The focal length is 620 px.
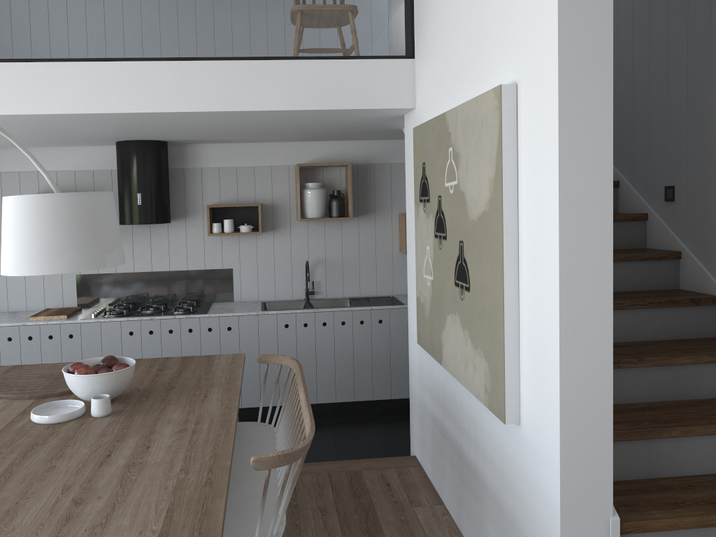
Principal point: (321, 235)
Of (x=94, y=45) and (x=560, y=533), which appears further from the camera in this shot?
(x=94, y=45)

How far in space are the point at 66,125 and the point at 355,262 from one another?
2.70 m

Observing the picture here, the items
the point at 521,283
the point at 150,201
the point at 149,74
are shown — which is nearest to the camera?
the point at 521,283

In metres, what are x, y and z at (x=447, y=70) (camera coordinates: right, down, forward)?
(0.60, -0.80, 2.99)

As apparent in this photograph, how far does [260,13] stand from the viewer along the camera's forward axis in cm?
359

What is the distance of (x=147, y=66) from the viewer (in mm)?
3470

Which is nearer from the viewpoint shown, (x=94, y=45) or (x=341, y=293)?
(x=94, y=45)

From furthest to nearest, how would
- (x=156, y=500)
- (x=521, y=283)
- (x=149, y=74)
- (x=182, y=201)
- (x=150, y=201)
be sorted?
(x=182, y=201) > (x=150, y=201) > (x=149, y=74) > (x=521, y=283) > (x=156, y=500)

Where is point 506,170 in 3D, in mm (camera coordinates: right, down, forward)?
(652, -228, 2189)

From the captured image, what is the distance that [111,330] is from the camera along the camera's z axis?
4837mm

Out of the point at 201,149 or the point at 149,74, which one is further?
the point at 201,149

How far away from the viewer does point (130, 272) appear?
5385mm

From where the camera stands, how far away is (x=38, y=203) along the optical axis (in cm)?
220

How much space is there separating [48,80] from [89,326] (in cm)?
212

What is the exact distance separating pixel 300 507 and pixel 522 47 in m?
2.53

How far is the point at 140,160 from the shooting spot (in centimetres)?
494

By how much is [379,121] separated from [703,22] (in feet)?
6.27

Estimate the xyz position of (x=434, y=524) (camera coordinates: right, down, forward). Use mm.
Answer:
(564, 1440, 3081)

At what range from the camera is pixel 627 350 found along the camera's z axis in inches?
105

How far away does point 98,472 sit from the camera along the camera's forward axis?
2.05 meters

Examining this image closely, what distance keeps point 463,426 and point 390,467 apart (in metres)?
1.00

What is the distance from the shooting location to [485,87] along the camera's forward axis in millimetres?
2484

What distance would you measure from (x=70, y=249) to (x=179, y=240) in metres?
3.21
